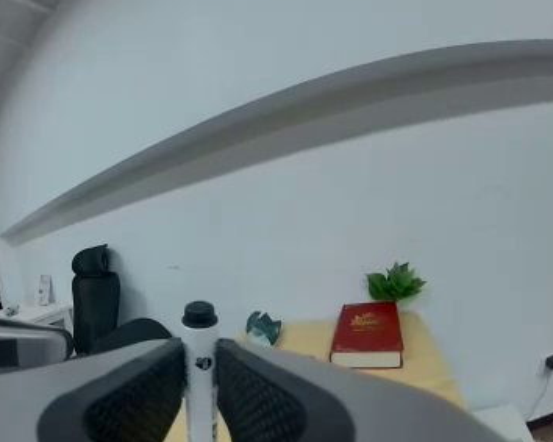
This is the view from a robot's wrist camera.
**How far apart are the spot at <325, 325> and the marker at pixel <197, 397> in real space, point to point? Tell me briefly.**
~78.7 centimeters

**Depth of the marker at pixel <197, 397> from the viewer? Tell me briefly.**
9.5 centimeters.

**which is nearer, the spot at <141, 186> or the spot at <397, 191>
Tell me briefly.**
The spot at <397, 191> is in front.

